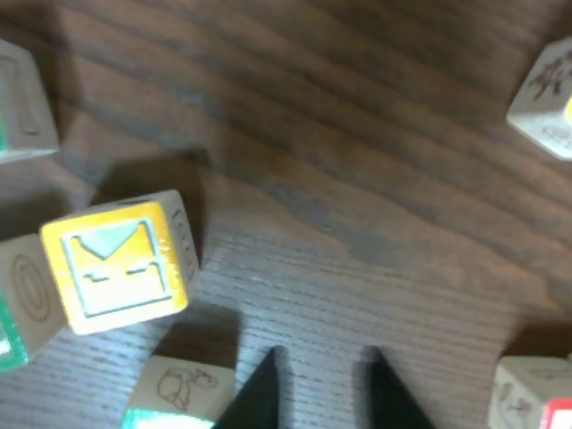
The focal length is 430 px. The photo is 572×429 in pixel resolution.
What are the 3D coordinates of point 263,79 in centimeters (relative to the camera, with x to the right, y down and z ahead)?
(-0.7, -4.3, 13.8)

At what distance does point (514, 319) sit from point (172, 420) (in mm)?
125

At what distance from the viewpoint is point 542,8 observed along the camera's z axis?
142 mm

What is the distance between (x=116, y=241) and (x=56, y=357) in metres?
0.062

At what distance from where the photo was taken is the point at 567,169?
0.151m

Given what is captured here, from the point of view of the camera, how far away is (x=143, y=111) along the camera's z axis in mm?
137

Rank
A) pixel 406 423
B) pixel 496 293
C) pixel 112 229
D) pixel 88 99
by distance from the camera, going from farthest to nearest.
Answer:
pixel 496 293 → pixel 88 99 → pixel 112 229 → pixel 406 423

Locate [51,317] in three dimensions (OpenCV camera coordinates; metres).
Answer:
(-0.068, 0.030, 0.130)

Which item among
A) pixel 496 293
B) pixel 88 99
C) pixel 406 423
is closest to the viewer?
pixel 406 423

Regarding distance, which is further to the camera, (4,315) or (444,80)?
(444,80)

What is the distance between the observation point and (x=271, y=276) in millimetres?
148

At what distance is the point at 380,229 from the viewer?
5.86 inches

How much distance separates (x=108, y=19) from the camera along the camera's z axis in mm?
132

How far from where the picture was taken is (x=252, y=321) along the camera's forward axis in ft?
0.493

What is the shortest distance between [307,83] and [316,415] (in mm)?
117

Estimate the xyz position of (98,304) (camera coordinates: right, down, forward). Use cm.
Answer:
(-4.8, 2.3, 11.4)

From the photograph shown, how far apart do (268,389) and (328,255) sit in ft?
0.239

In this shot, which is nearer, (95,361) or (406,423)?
(406,423)

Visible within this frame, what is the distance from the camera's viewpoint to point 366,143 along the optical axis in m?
0.144

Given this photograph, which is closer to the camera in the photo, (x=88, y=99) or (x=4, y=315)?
(x=4, y=315)

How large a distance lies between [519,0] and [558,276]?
0.332 ft

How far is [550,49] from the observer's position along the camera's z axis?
0.457ft

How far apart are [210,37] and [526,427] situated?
16.6cm
